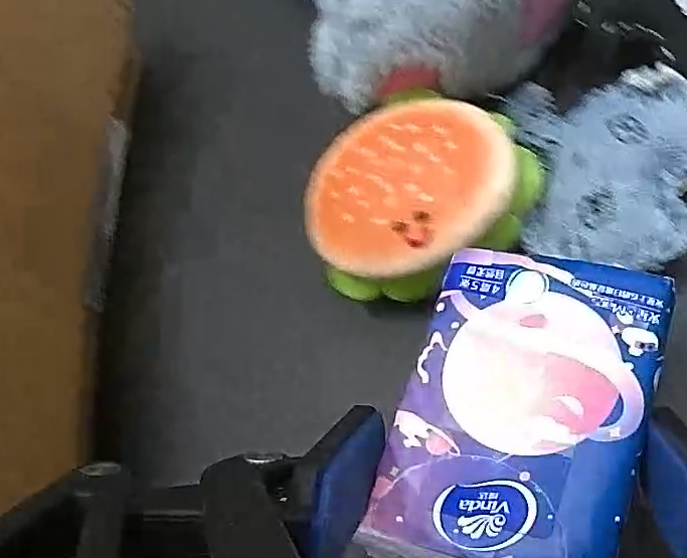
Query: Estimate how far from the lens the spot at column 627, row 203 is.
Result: 0.173 m
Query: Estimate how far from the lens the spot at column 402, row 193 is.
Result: 0.185 m
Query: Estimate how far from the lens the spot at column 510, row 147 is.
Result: 0.185 m
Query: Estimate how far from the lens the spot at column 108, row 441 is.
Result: 0.229 m
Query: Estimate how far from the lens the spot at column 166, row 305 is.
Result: 0.238 m
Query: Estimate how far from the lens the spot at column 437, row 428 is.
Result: 0.124 m
